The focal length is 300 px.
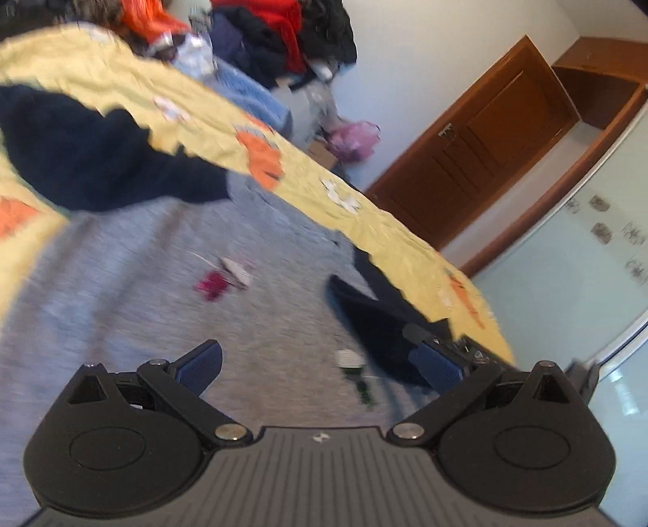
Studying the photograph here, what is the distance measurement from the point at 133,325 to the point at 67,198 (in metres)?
0.117

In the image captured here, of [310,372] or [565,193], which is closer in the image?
[310,372]

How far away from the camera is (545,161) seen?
1937 mm

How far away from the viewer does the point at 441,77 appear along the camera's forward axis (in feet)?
5.795

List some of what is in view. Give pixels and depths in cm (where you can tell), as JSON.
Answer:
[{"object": "brown door", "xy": [485, 137], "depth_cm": 197.2}, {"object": "yellow bedsheet", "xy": [194, 117]}, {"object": "small grey sweater", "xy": [133, 283], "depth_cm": 17.8}, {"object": "pink bag", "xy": [352, 140], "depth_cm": 183.7}]

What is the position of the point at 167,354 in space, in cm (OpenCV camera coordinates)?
(-9.6, 5.3, 16.8)

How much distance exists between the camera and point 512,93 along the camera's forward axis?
5.623ft

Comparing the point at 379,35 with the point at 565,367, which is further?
the point at 379,35

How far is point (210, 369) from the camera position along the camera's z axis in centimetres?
11.7

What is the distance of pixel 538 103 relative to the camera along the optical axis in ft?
5.630

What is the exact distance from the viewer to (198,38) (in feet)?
1.668

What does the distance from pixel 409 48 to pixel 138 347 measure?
2.323 metres

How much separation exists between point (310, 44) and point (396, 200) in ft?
4.591

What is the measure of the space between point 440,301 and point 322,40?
162.9 centimetres

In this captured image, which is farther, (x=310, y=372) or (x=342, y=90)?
(x=342, y=90)

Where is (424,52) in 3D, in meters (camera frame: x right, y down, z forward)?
(0.747, -1.550, 1.665)

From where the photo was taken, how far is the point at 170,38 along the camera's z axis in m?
0.495

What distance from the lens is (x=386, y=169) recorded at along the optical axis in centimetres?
225.0
